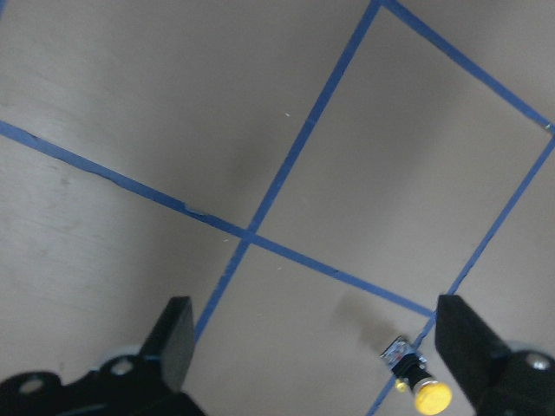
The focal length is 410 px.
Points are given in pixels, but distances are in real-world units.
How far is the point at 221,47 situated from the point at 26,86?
14.2 cm

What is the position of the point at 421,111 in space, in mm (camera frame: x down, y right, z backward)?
(-87, 125, -369)

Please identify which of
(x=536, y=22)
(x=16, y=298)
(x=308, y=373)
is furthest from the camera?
(x=308, y=373)

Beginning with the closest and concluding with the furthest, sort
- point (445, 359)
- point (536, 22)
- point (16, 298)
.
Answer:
point (445, 359) < point (16, 298) < point (536, 22)

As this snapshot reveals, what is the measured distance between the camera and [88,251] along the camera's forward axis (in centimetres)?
34.1

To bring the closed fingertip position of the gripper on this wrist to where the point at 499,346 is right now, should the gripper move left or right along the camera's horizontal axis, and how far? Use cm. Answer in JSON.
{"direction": "right", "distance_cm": 4.6}

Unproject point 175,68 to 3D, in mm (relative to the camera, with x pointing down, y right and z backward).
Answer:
(-105, -83, -308)

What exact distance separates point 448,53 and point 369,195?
14.3 cm

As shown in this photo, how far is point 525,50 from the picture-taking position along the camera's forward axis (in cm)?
37.4

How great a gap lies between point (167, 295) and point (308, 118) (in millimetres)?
204

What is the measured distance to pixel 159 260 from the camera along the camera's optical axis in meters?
0.359

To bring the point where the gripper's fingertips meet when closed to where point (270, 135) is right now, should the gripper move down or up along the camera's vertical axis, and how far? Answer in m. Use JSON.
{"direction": "up", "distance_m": 0.099}

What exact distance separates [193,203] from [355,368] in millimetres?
270

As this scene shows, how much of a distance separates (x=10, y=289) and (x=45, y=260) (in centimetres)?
3.9

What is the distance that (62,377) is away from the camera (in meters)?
0.376

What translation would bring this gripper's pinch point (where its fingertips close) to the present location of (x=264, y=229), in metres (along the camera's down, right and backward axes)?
(-0.018, -0.030, -0.213)

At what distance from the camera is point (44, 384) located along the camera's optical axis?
9.3 centimetres

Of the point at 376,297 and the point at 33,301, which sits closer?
the point at 33,301

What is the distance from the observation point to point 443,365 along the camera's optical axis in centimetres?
49.3

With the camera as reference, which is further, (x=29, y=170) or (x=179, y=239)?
(x=179, y=239)

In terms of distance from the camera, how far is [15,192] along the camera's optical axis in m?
0.311

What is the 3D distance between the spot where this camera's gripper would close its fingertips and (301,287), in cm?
24.9

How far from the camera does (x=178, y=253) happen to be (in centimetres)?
36.1

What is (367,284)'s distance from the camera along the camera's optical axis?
0.423 meters

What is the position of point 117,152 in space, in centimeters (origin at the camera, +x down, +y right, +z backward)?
(-4.3, -13.1, -31.9)

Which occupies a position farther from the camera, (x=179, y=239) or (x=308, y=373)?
(x=308, y=373)

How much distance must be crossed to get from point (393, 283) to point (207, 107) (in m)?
0.262
